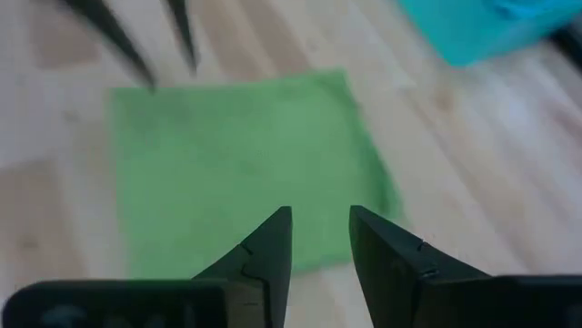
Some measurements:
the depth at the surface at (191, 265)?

approximately 19.2 cm

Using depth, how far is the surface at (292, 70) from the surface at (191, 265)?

approximately 18.8 cm

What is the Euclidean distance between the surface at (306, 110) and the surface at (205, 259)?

approximately 14.5 cm

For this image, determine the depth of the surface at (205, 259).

approximately 19.5 cm

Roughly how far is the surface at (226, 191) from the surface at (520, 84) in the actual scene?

approximately 33.8 cm

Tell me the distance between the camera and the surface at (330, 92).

approximately 27.3 cm

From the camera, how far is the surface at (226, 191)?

approximately 21.7 cm

